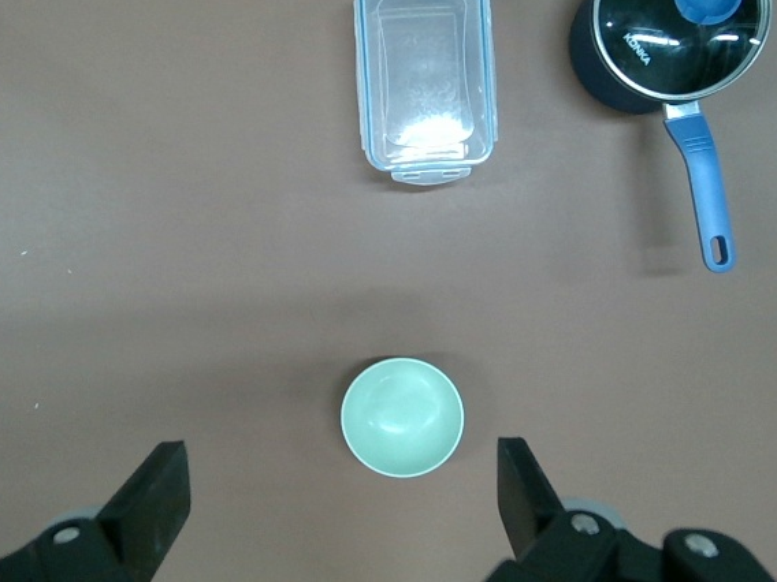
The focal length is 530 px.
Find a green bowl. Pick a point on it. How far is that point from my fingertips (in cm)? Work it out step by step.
Where the fingertips would meet: pixel (343, 448), depth ≈ 16.4 cm
Green bowl: pixel (404, 405), depth ≈ 62.0 cm
Forward = object depth − fingertip depth = 62.0 − 16.4 = 45.6 cm
Right of the fingertips ≈ 4.1 cm
Down from the fingertips ≈ 11.5 cm
Straight-line distance = √(forward² + right² + down²) = √(45.6² + 4.1² + 11.5²) = 47.2 cm
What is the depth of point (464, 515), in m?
0.633
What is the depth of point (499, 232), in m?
0.608
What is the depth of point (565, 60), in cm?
59.3
